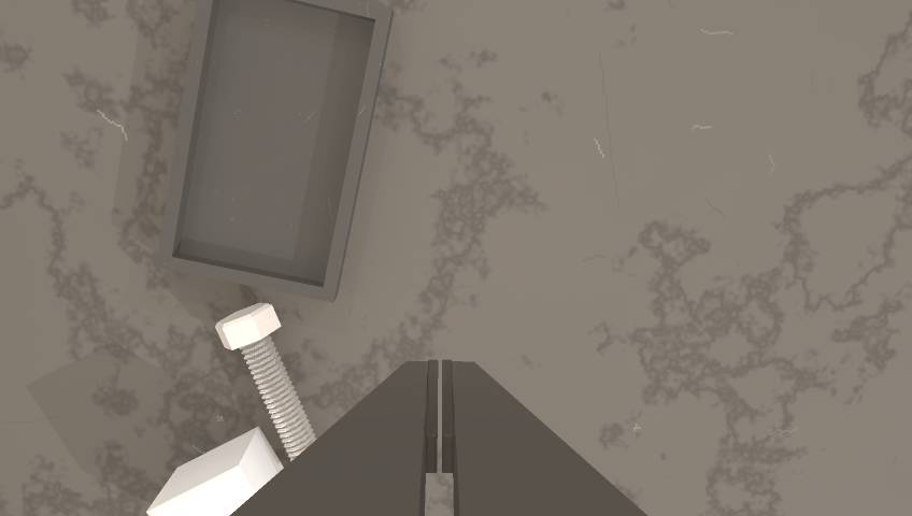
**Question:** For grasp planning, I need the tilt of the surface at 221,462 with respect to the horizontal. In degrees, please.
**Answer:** 90°

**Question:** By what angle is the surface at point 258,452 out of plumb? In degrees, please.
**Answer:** 0°

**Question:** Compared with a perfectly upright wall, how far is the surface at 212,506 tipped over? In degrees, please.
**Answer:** 90°

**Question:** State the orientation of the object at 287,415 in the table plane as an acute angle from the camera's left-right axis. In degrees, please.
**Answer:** 69°

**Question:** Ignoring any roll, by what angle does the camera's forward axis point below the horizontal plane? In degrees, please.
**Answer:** 79°

